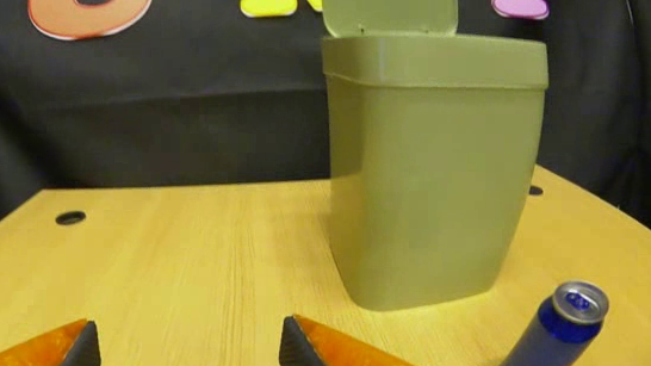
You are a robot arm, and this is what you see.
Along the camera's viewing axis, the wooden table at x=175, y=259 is 0.442 m out.
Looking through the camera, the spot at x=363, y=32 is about 0.453 m away.
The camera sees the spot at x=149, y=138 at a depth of 0.696 m.
